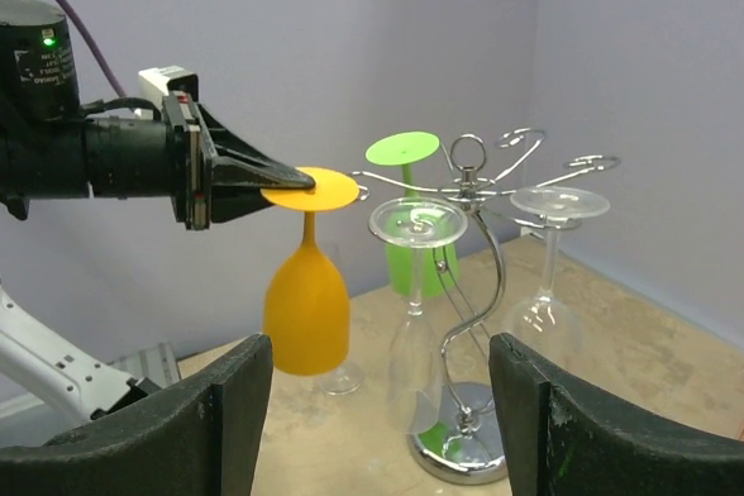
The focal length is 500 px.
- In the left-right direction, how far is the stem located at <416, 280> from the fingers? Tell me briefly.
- 2.6 centimeters to the right, roughly.
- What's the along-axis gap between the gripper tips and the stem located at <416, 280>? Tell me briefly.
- The stem located at <416, 280>: 16.4 centimeters.
